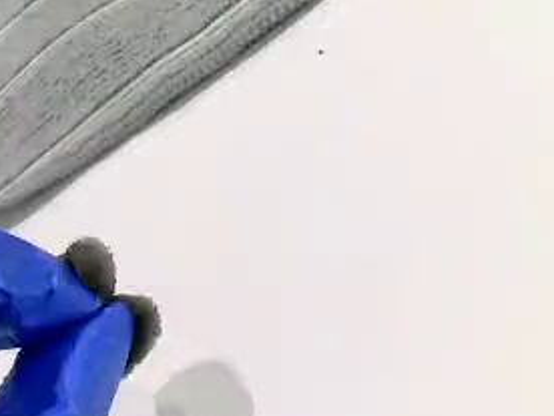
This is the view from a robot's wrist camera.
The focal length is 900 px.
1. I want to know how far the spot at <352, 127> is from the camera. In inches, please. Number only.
5.9
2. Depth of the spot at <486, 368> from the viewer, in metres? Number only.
0.124
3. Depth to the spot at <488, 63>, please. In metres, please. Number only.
0.137
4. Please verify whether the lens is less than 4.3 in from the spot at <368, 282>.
No
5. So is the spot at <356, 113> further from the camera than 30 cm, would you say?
No
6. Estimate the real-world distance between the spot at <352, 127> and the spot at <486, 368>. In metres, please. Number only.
0.046
